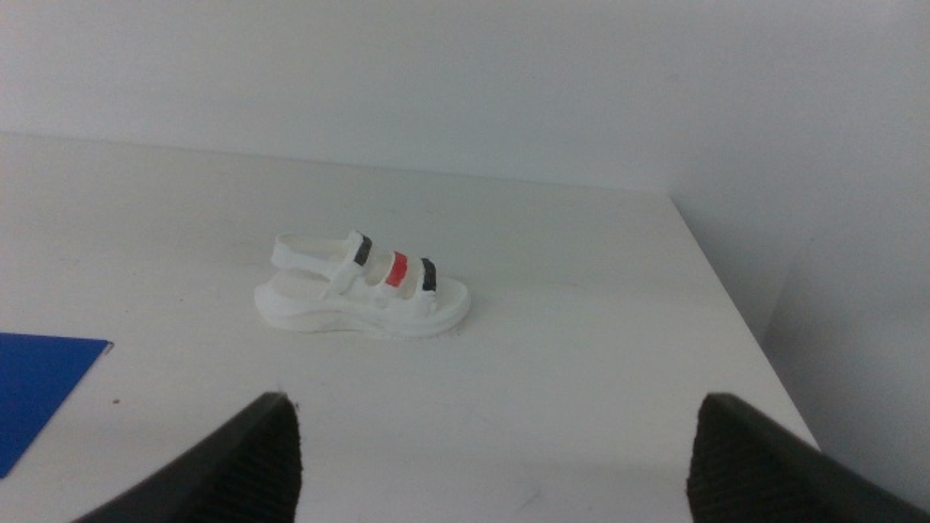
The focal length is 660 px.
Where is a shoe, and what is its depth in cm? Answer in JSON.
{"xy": [364, 285], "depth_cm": 41.2}
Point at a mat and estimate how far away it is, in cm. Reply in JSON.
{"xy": [35, 385], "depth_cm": 34.6}
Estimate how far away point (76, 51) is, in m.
0.589
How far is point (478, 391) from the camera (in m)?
0.377
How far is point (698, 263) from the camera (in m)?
0.545
